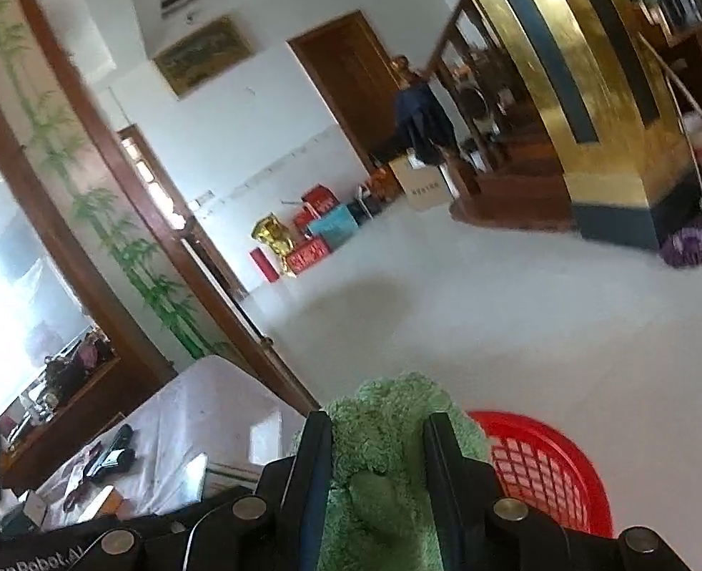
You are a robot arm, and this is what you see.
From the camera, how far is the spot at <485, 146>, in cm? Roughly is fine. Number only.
286
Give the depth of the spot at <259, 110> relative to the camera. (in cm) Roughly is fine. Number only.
433
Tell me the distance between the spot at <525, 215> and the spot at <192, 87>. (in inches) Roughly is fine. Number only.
140
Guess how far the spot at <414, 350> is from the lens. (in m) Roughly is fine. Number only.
1.96
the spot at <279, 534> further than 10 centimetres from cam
no
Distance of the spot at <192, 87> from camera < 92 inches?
no
